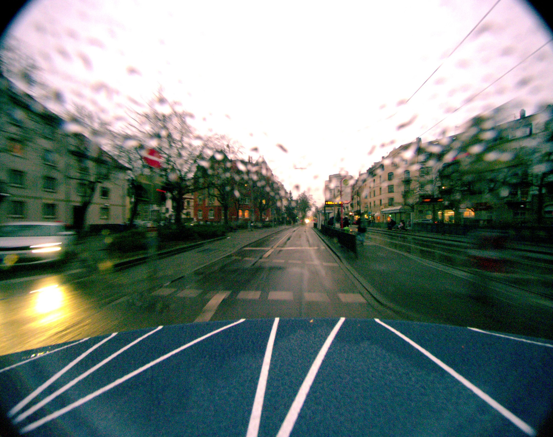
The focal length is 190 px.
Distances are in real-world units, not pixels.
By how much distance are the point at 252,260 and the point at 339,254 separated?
417 cm

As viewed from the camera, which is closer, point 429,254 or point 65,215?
point 429,254

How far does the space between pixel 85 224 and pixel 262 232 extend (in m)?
20.4

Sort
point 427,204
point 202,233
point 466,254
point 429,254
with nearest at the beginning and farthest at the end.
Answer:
point 466,254
point 429,254
point 202,233
point 427,204

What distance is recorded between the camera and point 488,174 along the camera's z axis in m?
3.14

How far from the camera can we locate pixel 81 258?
933 centimetres

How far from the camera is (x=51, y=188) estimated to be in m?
22.2

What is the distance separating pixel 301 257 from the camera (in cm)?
920

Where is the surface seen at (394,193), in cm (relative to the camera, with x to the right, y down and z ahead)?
(3095, -721, 5149)

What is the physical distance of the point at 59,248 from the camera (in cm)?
725

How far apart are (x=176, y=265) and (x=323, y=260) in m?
6.09

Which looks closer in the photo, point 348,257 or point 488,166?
point 488,166

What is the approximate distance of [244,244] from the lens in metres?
13.3

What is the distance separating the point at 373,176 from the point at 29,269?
231 ft

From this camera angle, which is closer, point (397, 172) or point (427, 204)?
point (427, 204)

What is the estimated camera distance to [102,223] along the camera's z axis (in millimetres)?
28380

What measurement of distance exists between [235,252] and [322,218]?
45.6 feet

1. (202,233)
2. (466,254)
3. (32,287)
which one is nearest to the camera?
(466,254)

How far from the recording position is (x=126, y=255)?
7922 mm

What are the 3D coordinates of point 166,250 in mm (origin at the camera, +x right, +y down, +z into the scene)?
(-5878, 1553, 10233)

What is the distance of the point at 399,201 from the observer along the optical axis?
167 feet

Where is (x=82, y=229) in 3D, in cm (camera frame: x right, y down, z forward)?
(-2223, 101, 2216)

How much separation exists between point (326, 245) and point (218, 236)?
8.27 m
